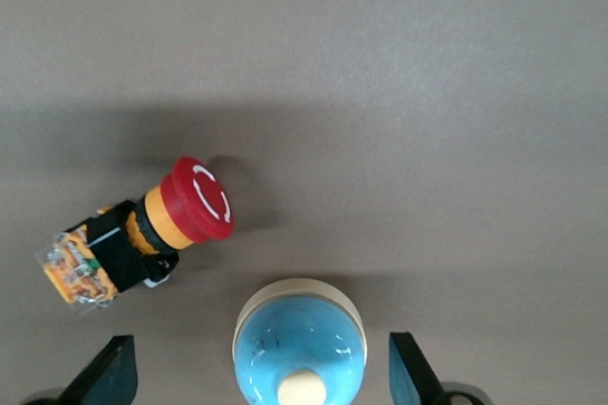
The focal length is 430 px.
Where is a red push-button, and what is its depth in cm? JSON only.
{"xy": [143, 239], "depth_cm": 18.1}
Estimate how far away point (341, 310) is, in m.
0.193
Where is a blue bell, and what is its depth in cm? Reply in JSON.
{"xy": [299, 355], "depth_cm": 17.6}
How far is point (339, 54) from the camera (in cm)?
19.0
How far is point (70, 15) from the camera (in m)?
0.190
